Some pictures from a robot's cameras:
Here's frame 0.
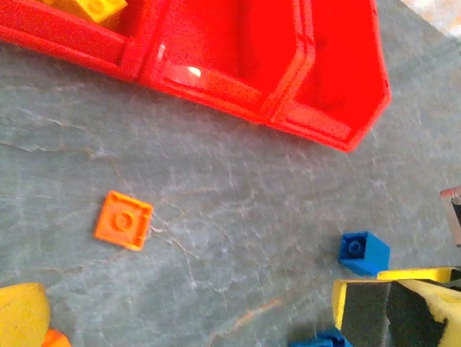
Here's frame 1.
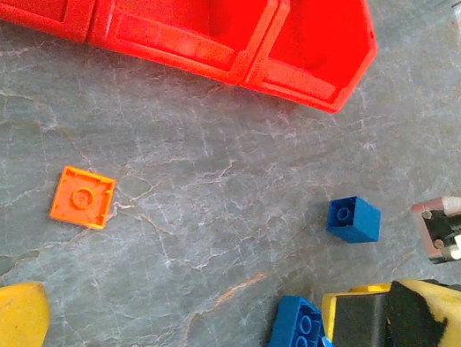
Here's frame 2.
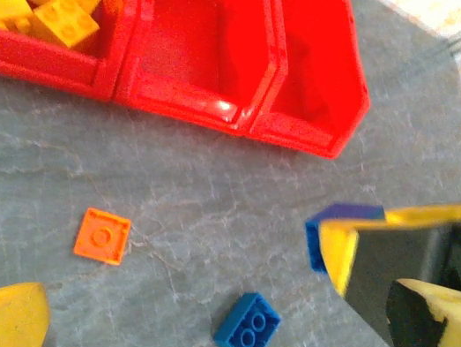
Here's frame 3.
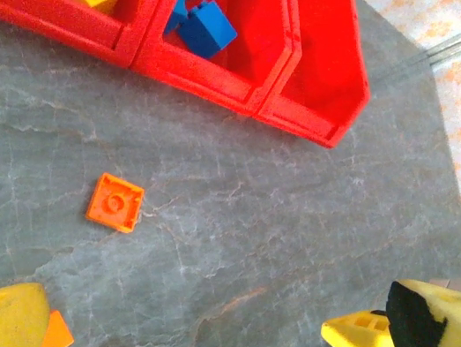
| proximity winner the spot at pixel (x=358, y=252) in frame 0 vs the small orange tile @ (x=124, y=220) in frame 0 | the small orange tile @ (x=124, y=220) in frame 0 |
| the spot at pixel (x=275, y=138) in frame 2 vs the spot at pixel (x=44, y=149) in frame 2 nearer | the spot at pixel (x=44, y=149) in frame 2 |
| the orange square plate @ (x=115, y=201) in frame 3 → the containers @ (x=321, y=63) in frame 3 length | 30.2 cm |
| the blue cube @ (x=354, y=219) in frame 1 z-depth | 32.4 cm |
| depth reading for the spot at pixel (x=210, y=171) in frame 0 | 29.8 cm |
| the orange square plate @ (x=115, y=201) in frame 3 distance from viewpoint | 23.7 cm |
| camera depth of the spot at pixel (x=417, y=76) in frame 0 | 59.8 cm |
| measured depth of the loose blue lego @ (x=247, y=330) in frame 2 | 26.9 cm |
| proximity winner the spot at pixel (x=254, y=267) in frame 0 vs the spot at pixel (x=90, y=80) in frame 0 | the spot at pixel (x=90, y=80) in frame 0 |
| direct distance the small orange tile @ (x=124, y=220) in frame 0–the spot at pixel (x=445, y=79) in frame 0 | 67.5 cm |
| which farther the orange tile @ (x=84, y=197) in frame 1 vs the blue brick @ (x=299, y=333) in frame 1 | the blue brick |
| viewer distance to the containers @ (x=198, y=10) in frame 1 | 30.8 cm |
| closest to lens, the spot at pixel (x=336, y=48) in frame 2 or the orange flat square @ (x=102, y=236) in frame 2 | the orange flat square @ (x=102, y=236) in frame 2 |
